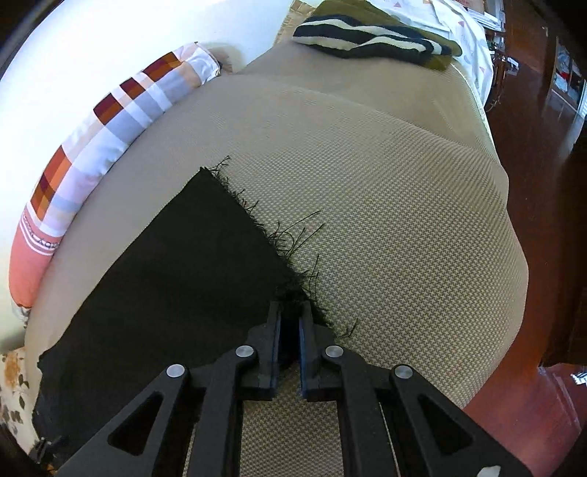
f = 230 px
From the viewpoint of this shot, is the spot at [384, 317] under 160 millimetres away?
Yes
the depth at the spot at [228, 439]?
40 millimetres
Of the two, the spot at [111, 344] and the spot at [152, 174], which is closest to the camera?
The spot at [111, 344]
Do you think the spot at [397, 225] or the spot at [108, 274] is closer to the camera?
The spot at [397, 225]
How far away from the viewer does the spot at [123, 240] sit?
220 millimetres
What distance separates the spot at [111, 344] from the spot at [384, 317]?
227 millimetres
